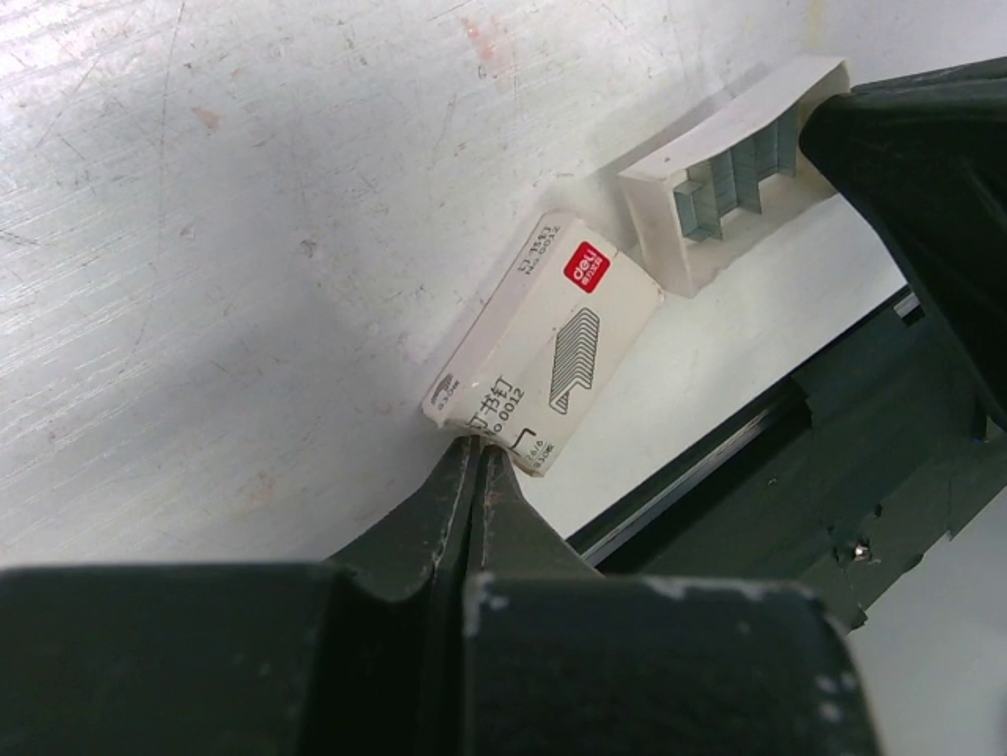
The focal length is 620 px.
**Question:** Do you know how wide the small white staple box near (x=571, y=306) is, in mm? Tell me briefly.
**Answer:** The real-world width of the small white staple box near (x=571, y=306) is close to 32 mm.

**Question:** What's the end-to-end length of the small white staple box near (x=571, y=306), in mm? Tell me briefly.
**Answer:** Lengthwise, the small white staple box near (x=571, y=306) comes in at around 49 mm.

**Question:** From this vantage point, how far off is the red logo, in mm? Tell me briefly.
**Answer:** Along the camera's viewing axis, the red logo is 131 mm out.

